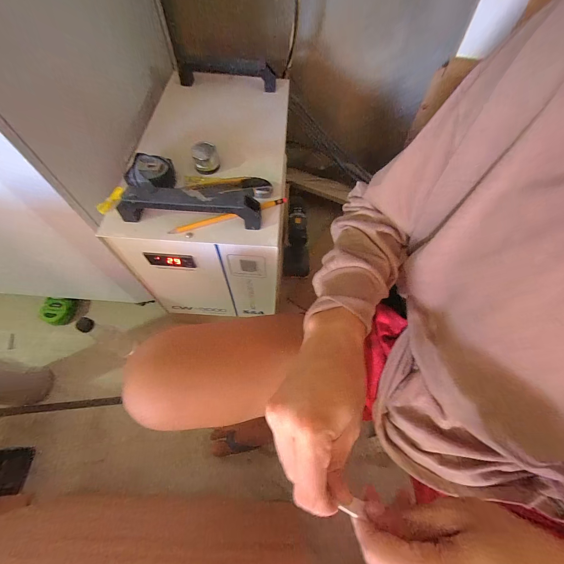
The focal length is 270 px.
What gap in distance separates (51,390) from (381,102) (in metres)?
1.329

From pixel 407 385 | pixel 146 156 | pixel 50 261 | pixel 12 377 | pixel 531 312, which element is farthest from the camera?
pixel 12 377

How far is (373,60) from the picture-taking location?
30.48 inches

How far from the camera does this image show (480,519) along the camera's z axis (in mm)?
176

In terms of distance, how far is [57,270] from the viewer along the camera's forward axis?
0.588 meters

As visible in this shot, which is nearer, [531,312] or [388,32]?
[531,312]

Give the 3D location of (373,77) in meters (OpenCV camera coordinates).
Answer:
(0.284, -0.635, 0.824)

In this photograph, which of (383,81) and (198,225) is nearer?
(198,225)

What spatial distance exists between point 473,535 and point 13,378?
1.012m

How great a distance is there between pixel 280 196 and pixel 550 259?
334 mm

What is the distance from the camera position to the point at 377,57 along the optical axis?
2.531 feet

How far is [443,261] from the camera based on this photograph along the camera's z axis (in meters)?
0.261

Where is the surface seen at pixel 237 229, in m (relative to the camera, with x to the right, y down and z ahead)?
(-0.067, -0.079, 0.399)

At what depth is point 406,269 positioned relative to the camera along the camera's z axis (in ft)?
1.093

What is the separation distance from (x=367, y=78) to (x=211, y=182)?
0.717 meters

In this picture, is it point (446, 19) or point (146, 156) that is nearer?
point (146, 156)

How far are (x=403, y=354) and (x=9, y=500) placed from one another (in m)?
0.853

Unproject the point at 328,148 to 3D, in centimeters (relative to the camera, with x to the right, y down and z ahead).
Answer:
(16.9, -48.0, 95.5)

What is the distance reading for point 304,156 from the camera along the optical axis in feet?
3.072

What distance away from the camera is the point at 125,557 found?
322 millimetres

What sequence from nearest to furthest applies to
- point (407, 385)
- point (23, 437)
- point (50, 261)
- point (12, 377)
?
point (407, 385) → point (50, 261) → point (23, 437) → point (12, 377)

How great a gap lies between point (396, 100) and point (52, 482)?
4.735 feet

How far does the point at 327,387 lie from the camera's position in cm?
20.3
